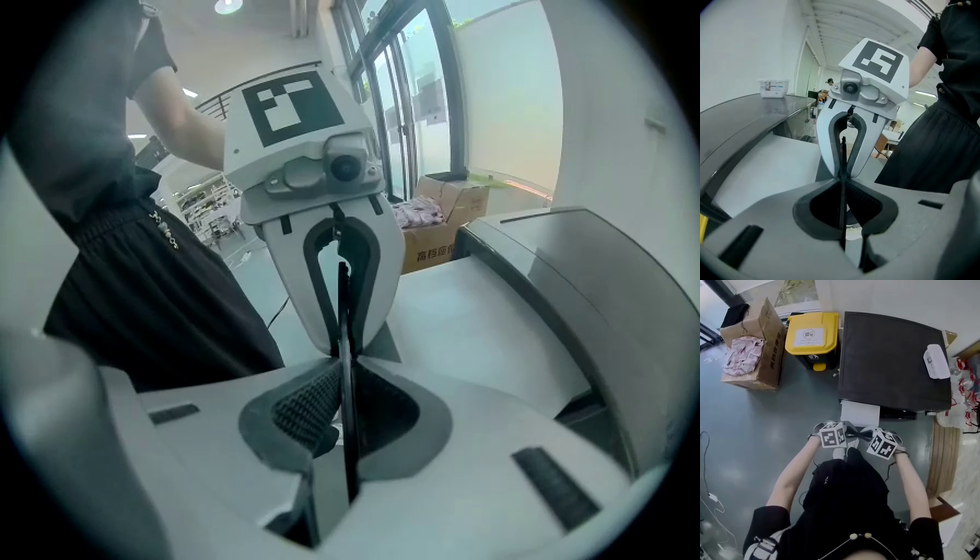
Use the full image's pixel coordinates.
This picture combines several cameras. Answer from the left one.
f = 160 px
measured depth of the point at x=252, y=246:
2.44 meters
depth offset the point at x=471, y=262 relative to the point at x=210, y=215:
-2.47 meters
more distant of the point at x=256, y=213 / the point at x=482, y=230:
the point at x=482, y=230
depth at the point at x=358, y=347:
0.12 meters
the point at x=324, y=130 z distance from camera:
0.10 meters
